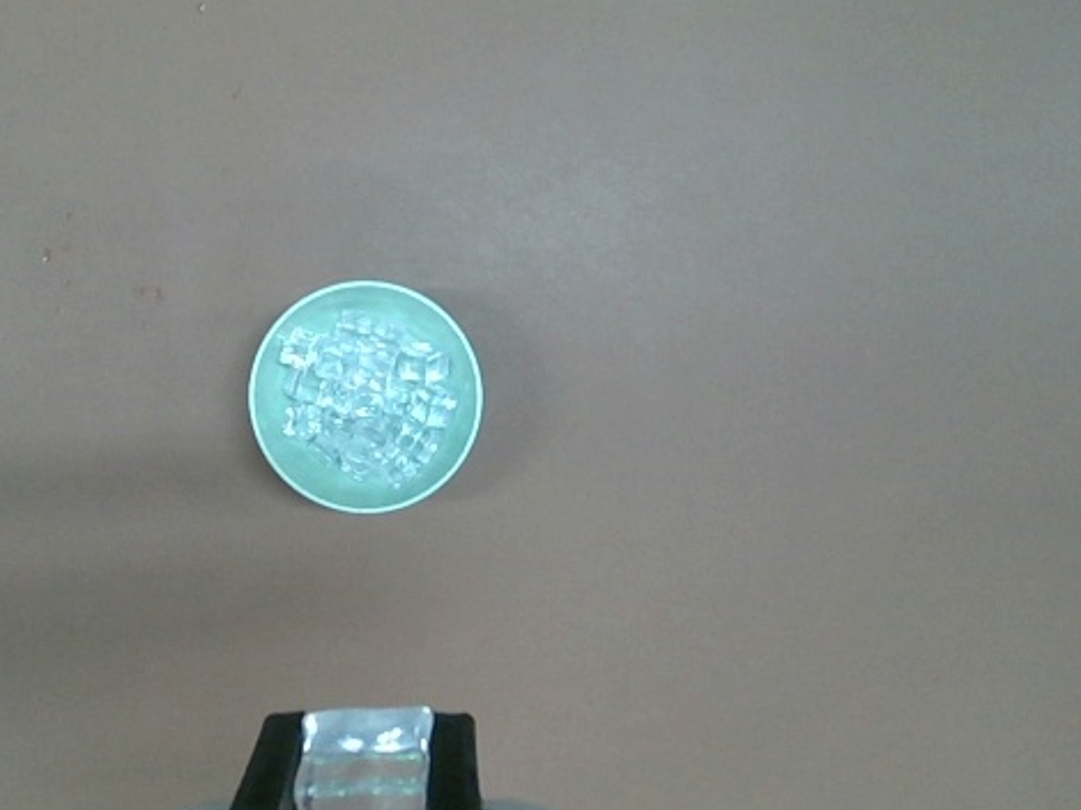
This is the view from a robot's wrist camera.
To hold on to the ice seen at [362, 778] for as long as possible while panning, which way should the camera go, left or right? Left.
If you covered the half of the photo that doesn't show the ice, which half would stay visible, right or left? Left.
